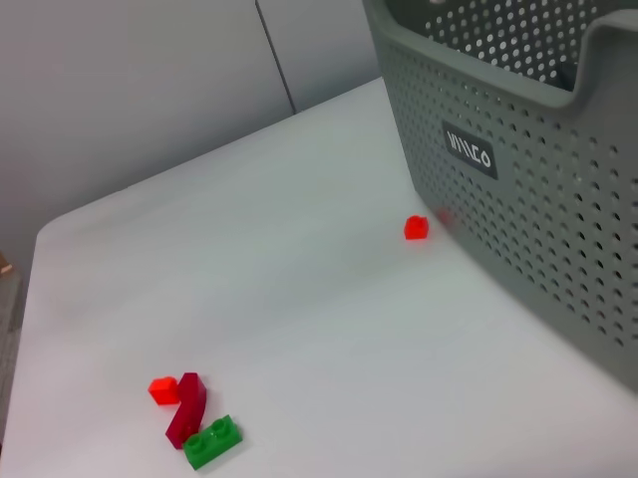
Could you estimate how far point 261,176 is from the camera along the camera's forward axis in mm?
615

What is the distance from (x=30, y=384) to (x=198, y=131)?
0.36m

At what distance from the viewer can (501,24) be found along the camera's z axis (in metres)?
0.48

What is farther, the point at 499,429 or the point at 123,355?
the point at 123,355

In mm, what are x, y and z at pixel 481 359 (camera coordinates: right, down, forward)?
(89, 67, 344)

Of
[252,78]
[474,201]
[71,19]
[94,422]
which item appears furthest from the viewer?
[252,78]

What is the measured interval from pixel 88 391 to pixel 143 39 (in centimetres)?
38.7

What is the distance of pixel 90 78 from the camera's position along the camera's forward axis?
2.129 feet

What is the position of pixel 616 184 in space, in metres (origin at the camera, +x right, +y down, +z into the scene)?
(0.109, -0.021, 0.228)

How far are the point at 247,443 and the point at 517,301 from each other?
0.18 meters

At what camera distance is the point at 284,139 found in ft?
2.20

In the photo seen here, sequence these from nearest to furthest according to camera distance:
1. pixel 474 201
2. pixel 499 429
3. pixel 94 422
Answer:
pixel 499 429 → pixel 474 201 → pixel 94 422

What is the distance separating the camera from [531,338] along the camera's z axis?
1.131 ft

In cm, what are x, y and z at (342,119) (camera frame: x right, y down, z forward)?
(1.9, -13.6, 66.7)

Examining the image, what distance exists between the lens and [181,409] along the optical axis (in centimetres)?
36.5

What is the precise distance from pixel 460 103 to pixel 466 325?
0.14 metres

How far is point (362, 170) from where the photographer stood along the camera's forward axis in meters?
0.56

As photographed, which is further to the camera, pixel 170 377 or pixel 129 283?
pixel 129 283

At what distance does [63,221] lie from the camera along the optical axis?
0.68 metres

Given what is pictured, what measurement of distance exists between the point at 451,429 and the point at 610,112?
0.588ft

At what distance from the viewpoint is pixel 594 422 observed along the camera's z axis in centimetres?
29.3

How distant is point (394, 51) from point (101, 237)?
1.241 ft
